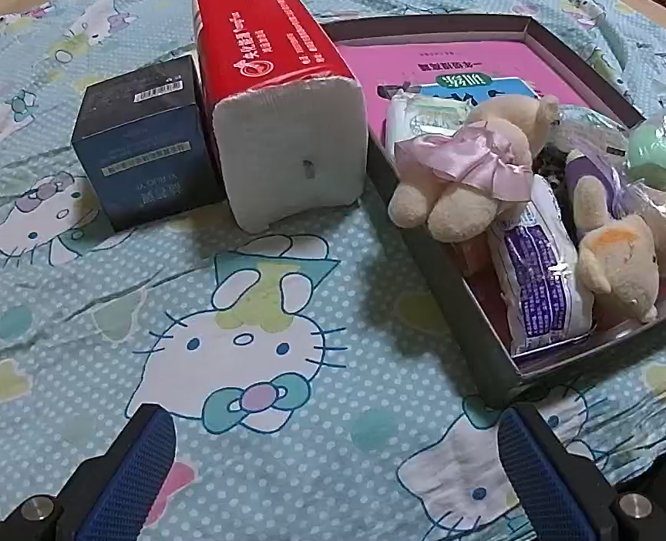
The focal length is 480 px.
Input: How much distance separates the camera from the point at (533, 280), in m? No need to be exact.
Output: Roughly 0.20 m.
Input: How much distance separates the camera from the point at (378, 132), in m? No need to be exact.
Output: Roughly 0.31 m.
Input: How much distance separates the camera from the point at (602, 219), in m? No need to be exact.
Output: Roughly 0.20 m.
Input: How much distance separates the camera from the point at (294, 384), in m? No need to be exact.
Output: Roughly 0.22 m.
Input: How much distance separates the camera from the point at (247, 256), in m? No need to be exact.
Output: Roughly 0.26 m.
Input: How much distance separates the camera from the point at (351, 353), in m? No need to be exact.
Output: Roughly 0.23 m.
